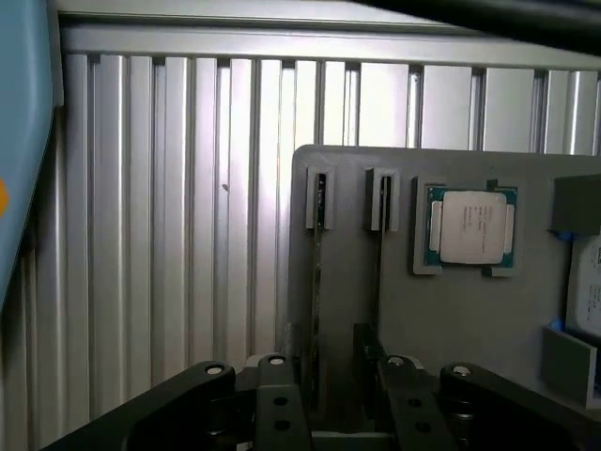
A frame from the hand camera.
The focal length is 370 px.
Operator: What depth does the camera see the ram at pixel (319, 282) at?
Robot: approximately 22.5 cm
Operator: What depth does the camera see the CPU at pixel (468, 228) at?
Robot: approximately 21.2 cm
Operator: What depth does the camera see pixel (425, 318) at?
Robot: approximately 22.9 cm
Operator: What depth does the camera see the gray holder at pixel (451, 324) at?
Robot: approximately 22.9 cm
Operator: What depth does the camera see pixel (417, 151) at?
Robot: approximately 22.3 cm
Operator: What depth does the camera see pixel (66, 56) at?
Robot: approximately 22.3 cm
